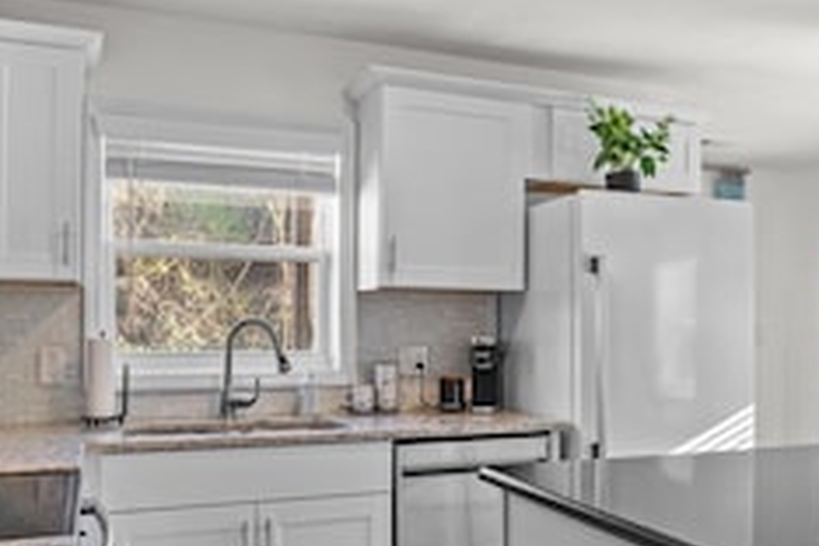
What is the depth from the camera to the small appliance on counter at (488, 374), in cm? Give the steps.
Opposite edges: (485, 336), (485, 412)
True span across the line of sight ~ 32.0 cm
Span in the image = 412 - 336 = 76 px
Focal length ~ 940 px
Depth = focal length * true span / span in the image = 940 * 32.0 / 76 = 395.8 cm
